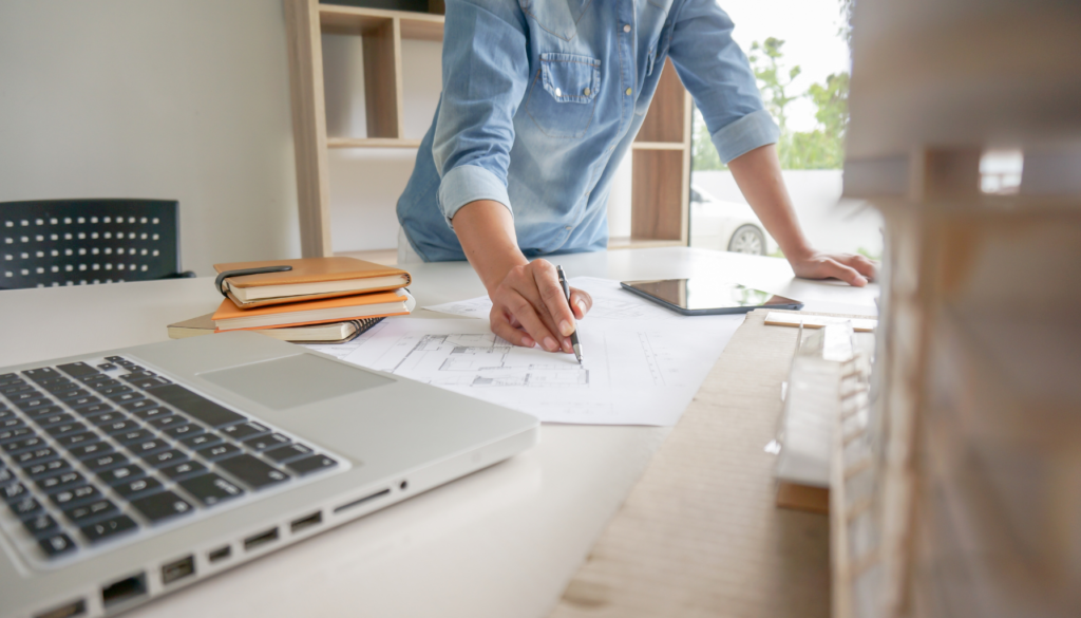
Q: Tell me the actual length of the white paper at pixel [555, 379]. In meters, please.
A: I make the white paper at pixel [555, 379] about 0.386 meters.
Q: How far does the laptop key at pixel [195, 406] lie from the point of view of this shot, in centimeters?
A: Approximately 52.8 centimeters.
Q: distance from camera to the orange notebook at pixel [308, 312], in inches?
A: Looks like 33.6 inches.
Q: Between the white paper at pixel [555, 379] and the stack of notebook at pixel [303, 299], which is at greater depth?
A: It's the stack of notebook.
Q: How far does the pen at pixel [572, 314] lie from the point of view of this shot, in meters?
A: Roughly 0.808 meters from the viewpoint.
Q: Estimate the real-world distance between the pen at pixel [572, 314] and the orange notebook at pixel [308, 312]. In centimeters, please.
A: roughly 29.5 centimeters
